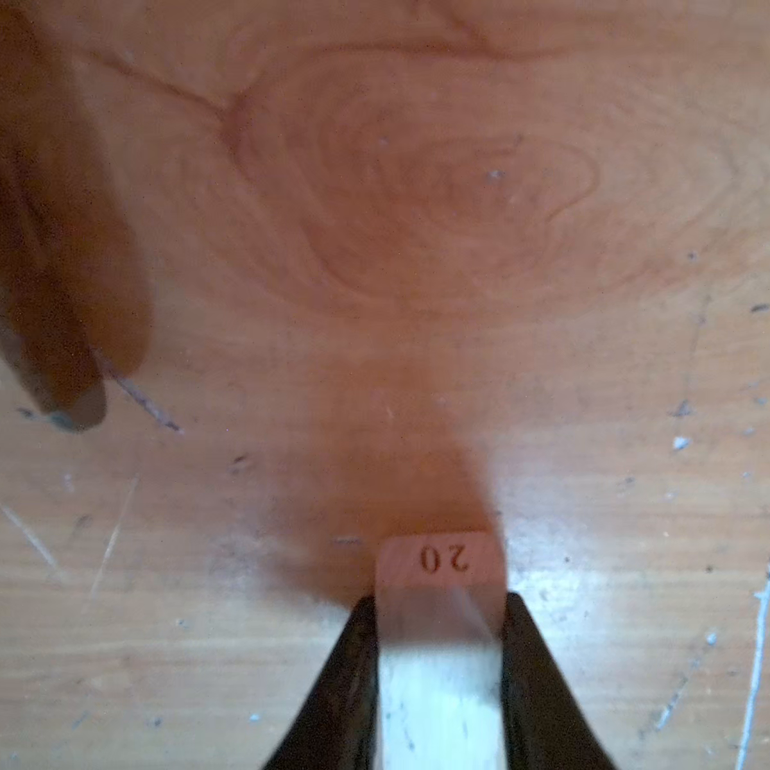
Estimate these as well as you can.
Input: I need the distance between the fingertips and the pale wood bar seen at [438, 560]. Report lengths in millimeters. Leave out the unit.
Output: 18
